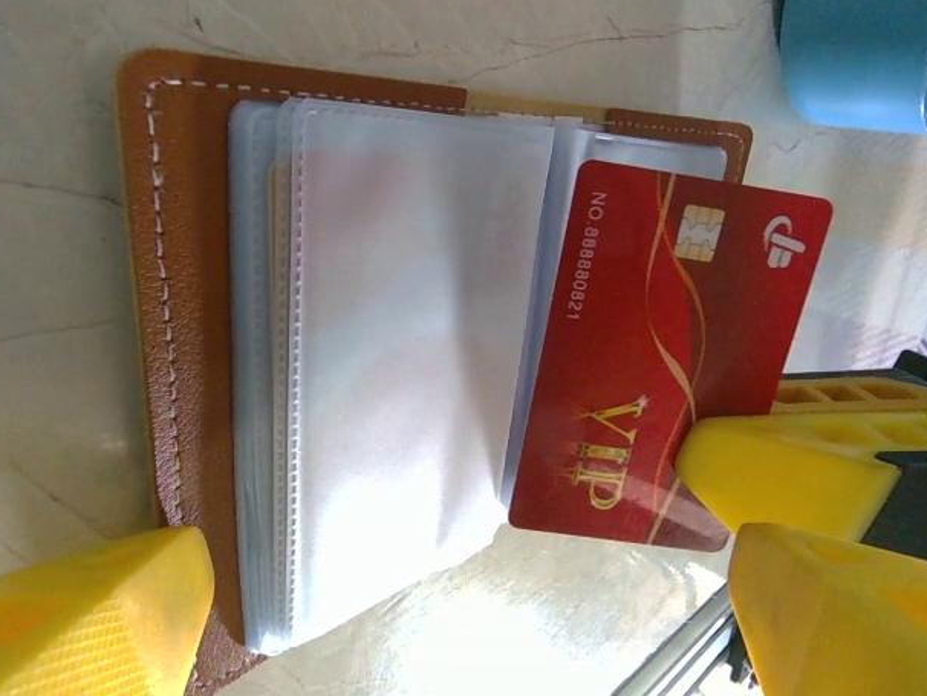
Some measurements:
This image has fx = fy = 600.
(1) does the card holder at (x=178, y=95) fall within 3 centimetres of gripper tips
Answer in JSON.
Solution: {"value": false}
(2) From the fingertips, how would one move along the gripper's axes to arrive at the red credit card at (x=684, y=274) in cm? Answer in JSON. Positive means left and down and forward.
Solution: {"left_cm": -4.5, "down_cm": -2.8, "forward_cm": 4.8}
